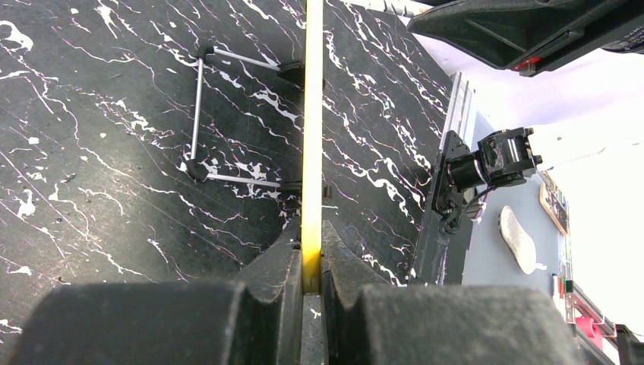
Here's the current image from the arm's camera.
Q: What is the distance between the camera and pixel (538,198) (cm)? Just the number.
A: 85.9
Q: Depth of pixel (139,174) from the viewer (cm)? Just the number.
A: 29.8
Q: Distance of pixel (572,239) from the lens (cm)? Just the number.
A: 92.5
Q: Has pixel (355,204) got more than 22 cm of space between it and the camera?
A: Yes
